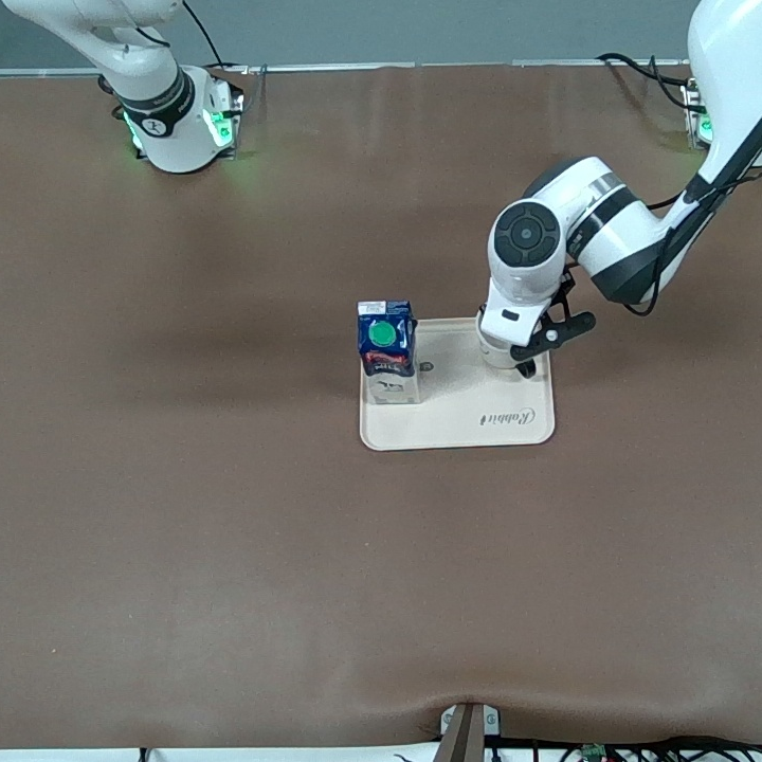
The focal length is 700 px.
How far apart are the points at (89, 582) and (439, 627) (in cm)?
52.3
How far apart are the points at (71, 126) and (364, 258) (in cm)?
64.8
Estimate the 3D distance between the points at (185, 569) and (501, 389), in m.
0.550
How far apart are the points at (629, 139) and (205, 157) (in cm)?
78.2
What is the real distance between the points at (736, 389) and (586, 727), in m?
0.555
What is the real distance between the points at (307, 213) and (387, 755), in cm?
88.1
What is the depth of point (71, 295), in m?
1.201
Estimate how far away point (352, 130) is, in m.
1.306
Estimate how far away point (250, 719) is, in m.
0.963
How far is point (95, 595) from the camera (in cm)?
102.5
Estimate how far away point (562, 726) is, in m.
0.941
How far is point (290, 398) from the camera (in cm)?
112.8
